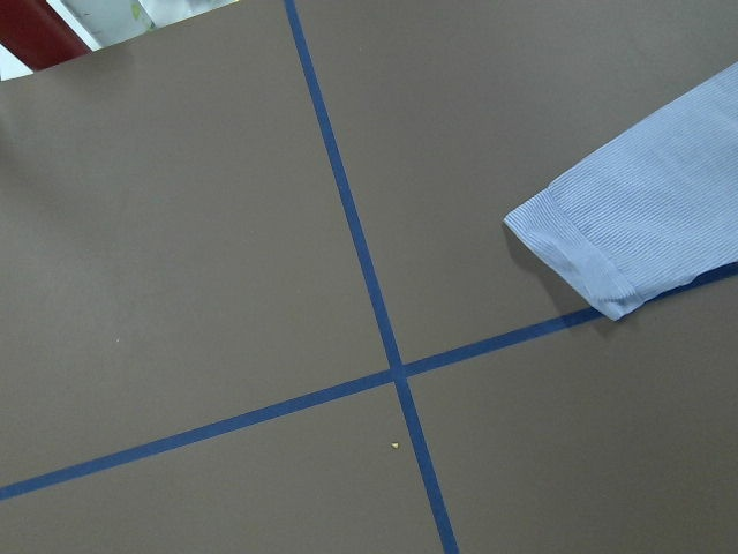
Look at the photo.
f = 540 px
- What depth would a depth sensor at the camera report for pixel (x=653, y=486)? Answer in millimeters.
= 370
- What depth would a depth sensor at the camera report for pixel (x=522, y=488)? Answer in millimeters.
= 382
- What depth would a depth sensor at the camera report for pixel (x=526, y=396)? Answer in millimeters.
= 398
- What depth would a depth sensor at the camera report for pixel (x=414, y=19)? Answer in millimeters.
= 504
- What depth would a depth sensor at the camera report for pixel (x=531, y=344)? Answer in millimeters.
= 408
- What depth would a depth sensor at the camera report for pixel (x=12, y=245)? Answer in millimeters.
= 499
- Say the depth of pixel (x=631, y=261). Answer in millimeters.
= 404
